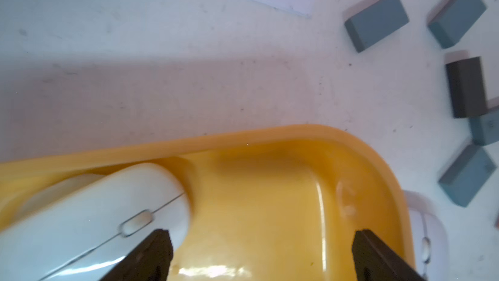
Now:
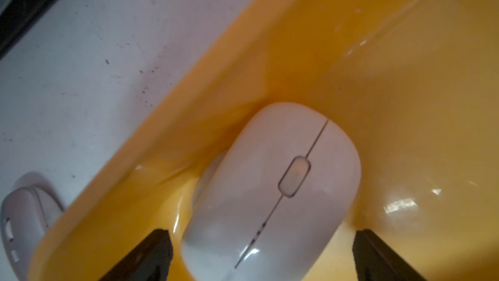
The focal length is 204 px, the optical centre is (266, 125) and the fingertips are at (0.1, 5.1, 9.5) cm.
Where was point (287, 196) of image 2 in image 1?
[122, 235]
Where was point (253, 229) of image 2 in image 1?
[78, 252]
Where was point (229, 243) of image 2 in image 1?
[42, 258]
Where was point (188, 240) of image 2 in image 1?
out of view
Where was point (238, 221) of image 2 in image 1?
[65, 241]
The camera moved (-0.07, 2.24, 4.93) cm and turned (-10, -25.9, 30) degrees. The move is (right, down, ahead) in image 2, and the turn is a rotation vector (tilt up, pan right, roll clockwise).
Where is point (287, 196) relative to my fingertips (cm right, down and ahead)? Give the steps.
In image 1: (122, 235)
Lens distortion: small, but non-square pixels can throw off triangulation
Depth by eye: about 8.3 cm
Right of the camera: about 0.9 cm
Down from the camera: about 2.7 cm
Offset = (right, down, depth) - fingertips = (0.9, 2.7, 8.3) - (0.1, 5.1, 9.5) = (0.8, -2.4, -1.2) cm
Between the fingers? no
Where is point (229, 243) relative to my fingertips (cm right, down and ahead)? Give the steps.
In image 1: (42, 258)
Lens distortion: small, but non-square pixels can throw off triangulation
Depth by eye: about 8.3 cm
Right of the camera: about -1.5 cm
Down from the camera: about 4.5 cm
Offset = (right, down, depth) - fingertips = (-1.5, 4.5, 8.3) - (0.1, 5.1, 9.5) = (-1.6, -0.6, -1.2) cm
Between the fingers? maybe
